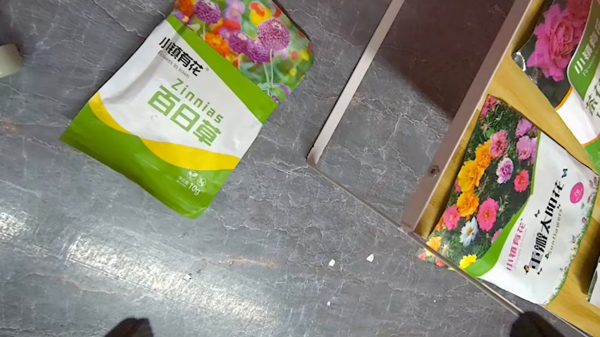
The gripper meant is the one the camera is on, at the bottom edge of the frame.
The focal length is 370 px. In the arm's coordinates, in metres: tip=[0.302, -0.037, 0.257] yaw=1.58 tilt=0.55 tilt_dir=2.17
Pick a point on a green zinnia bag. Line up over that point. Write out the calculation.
Green zinnia bag: at (192, 85)
Going straight down, the gripper lands at: (197, 139)
Offset right in the image ≈ -0.002 m
Offset up in the image ≈ 0.042 m
Image right, in the arm's axes = (cos(yaw), sin(yaw)) = (cos(1.58), sin(1.58)) = (-0.009, 1.000)
Image up, in the arm's axes = (-sin(yaw), cos(yaw)) = (-1.000, -0.009)
Move = offset right × image right + offset up × image up = -0.002 × (-0.009, 1.000) + 0.042 × (-1.000, -0.009) = (-0.042, -0.002) m
New position = tip + move = (0.302, -0.037) + (-0.042, -0.002) = (0.260, -0.039) m
Distance to move = √((-0.042)² + (-0.002)²) = 0.042 m
Already lined up (within 0.02 m)? 0.042 ≥ 0.02, so no
